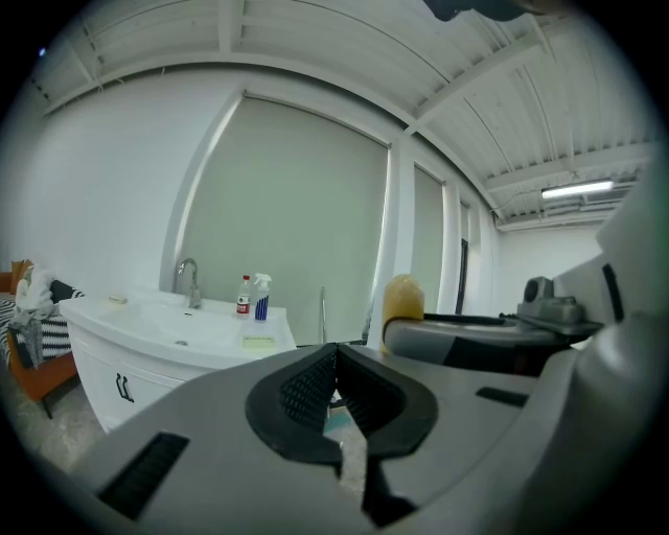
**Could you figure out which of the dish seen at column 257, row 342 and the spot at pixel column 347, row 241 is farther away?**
the spot at pixel column 347, row 241

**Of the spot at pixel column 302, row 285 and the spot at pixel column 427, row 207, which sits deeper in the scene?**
the spot at pixel column 427, row 207

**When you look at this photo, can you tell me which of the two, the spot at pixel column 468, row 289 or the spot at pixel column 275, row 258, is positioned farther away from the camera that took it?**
the spot at pixel column 468, row 289

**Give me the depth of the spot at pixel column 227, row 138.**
0.89 m

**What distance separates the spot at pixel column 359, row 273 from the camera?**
1.34 m

